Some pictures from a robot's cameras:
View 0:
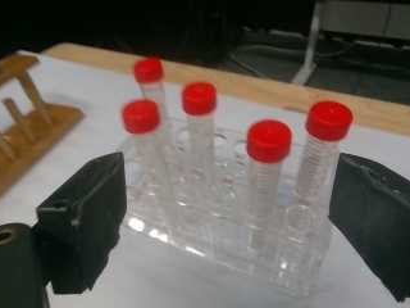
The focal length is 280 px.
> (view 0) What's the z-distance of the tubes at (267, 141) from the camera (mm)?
The camera is 126 millimetres from the tubes at (267, 141).
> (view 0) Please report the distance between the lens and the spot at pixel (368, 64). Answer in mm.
It's about 1652 millimetres away.
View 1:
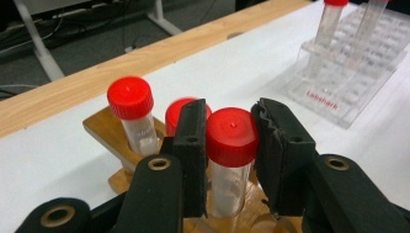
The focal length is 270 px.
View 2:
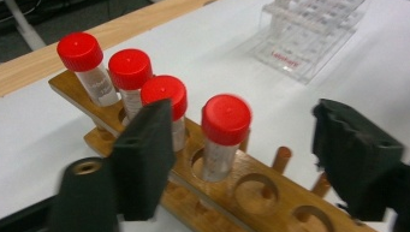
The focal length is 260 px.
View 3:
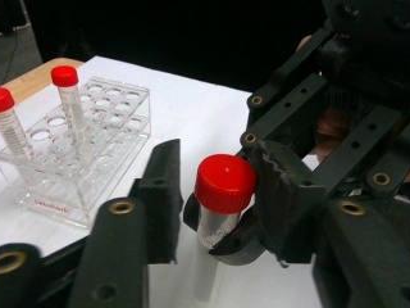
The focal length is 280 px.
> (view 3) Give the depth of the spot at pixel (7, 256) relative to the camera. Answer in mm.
Depth: 55 millimetres.
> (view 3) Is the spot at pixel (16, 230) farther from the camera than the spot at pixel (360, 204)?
Yes.
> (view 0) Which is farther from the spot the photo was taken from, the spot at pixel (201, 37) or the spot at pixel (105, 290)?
The spot at pixel (201, 37), I'd say.
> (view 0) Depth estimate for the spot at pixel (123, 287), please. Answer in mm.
Depth: 208 millimetres.
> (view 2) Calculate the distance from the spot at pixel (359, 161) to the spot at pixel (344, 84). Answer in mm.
Just about 276 millimetres.
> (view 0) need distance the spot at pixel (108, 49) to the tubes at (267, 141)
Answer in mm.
About 1649 millimetres.
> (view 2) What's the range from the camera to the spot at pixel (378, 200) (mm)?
Depth: 68 millimetres.
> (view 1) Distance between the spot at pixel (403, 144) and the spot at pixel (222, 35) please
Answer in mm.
326 millimetres
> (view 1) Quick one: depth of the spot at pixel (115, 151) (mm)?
Looks like 164 millimetres.
